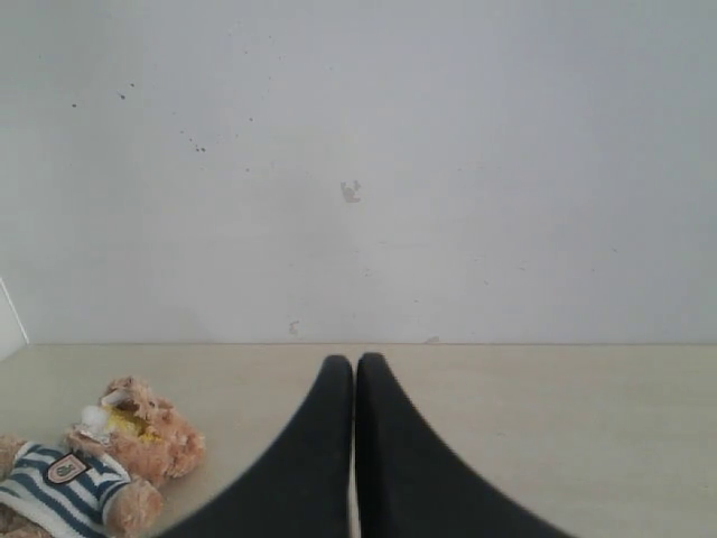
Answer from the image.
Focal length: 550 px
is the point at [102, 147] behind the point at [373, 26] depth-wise Yes
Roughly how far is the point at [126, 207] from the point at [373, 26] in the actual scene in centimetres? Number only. 42.7
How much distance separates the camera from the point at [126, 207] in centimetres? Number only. 77.7
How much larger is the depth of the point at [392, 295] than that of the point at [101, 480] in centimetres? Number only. 25.9
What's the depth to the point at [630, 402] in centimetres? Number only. 60.6
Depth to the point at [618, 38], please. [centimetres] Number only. 54.8
